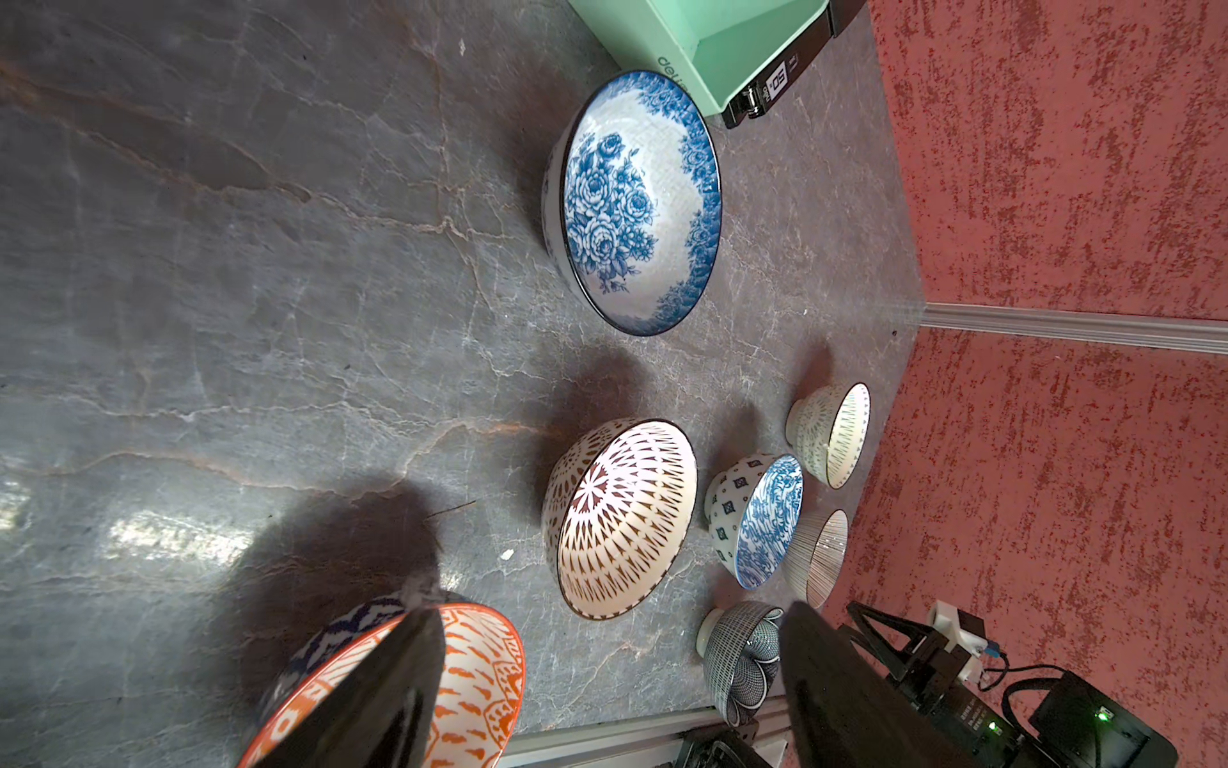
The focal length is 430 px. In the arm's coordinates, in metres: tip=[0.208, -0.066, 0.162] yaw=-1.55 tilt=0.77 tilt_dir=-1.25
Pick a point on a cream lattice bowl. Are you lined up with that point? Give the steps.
Cream lattice bowl: at (620, 491)
Spot straight below the gripper: (387, 430)
Offset right in the picture: about 0.137 m
Offset up in the picture: about -0.073 m
Picture right, in the arm's axes = (cos(yaw), sin(yaw)) = (cos(-1.55), sin(-1.55)) = (0.021, -1.000)
Picture up, in the arm's axes = (-sin(yaw), cos(yaw)) = (1.000, 0.021)
Move = offset right * picture right + offset up * picture up = 0.137 * (0.021, -1.000) + (-0.073) * (1.000, 0.021) = (-0.070, -0.139) m
Target = tip + move = (0.208, -0.066) + (-0.070, -0.139) = (0.138, -0.205) m
Length of the move = sqrt((-0.070)^2 + (-0.139)^2) = 0.156 m
Lined up (within 0.02 m)? 0.156 >= 0.02, so no
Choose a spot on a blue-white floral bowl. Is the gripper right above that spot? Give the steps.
Blue-white floral bowl: at (739, 505)
Spot straight below the gripper: (387, 430)
Offset right in the picture: about 0.240 m
Offset up in the picture: about -0.109 m
Picture right, in the arm's axes = (cos(yaw), sin(yaw)) = (cos(-1.55), sin(-1.55)) = (0.021, -1.000)
Picture up, in the arm's axes = (-sin(yaw), cos(yaw)) = (1.000, 0.021)
Move = offset right * picture right + offset up * picture up = 0.240 * (0.021, -1.000) + (-0.109) * (1.000, 0.021) = (-0.104, -0.242) m
Target = tip + move = (0.208, -0.066) + (-0.104, -0.242) = (0.104, -0.308) m
Length of the move = sqrt((-0.104)^2 + (-0.242)^2) = 0.263 m
Lined up (within 0.02 m)? 0.263 >= 0.02, so no
